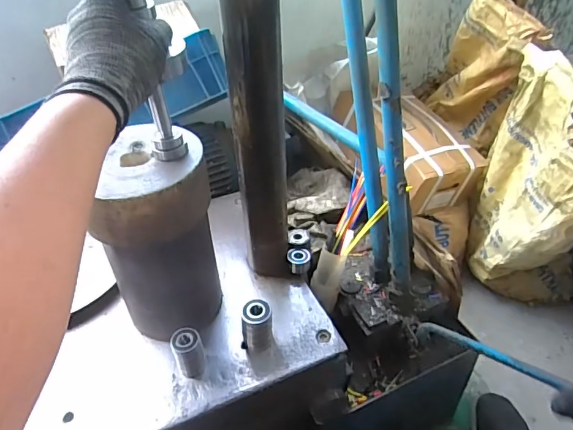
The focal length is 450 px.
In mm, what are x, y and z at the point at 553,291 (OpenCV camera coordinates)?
(693, 198, 1205)

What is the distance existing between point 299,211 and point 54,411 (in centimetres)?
52.1

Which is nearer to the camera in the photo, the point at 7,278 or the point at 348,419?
the point at 7,278

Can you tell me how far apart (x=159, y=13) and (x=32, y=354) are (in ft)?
2.483

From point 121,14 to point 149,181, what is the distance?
164 mm

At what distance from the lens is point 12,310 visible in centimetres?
21.7

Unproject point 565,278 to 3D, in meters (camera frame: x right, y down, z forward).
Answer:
(0.714, 0.161, 1.189)

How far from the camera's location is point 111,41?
35.9 cm

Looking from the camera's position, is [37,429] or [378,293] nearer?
[37,429]

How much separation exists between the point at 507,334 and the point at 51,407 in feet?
3.320

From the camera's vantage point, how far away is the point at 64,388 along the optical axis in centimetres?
57.5

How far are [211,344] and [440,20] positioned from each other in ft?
4.040

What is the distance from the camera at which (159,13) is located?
2.723ft

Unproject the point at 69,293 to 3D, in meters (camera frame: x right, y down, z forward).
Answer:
(-0.132, 0.048, 0.275)

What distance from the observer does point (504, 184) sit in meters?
1.085

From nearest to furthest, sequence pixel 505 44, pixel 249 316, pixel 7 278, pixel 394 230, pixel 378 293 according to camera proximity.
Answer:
pixel 7 278 < pixel 249 316 < pixel 394 230 < pixel 378 293 < pixel 505 44

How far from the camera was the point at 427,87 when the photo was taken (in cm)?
146.7

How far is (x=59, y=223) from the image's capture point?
264 millimetres

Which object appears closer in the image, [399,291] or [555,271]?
[399,291]

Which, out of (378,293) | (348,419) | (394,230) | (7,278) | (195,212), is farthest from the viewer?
(348,419)

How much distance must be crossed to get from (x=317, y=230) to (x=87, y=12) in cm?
58.8

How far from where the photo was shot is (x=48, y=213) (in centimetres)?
25.7

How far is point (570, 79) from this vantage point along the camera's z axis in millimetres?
875
